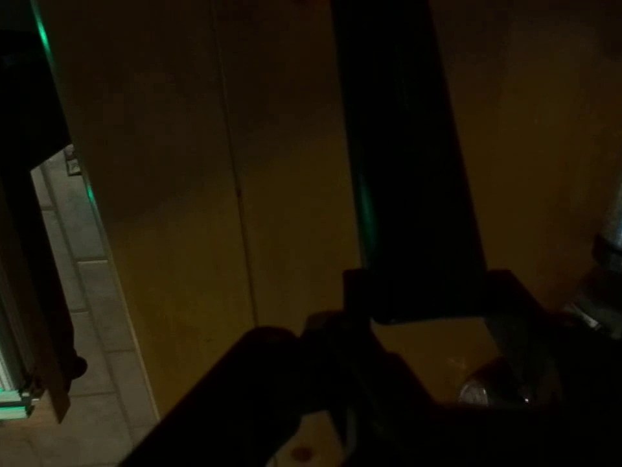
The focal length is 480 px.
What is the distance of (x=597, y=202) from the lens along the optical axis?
29.5cm

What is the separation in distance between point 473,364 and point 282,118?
236 millimetres

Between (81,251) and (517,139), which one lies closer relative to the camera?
(517,139)

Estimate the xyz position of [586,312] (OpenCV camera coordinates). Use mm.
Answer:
(187, 54, 310)

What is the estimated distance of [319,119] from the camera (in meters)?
0.261

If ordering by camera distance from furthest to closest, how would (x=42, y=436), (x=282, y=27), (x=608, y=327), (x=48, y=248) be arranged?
1. (x=42, y=436)
2. (x=48, y=248)
3. (x=608, y=327)
4. (x=282, y=27)

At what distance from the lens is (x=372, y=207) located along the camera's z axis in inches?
6.22

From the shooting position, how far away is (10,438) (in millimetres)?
1676

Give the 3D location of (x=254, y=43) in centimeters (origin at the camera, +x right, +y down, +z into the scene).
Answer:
(-2.8, -9.5, 24.2)

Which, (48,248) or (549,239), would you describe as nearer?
(549,239)

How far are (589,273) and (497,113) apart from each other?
14.2cm

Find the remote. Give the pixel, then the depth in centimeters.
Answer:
(407,155), 15.9 centimeters

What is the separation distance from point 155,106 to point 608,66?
0.811 ft

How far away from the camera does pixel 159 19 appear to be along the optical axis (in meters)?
0.235

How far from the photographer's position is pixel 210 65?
24.5cm

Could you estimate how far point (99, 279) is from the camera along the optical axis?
1394 mm

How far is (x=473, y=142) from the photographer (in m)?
0.273

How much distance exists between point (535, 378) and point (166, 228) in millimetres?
223
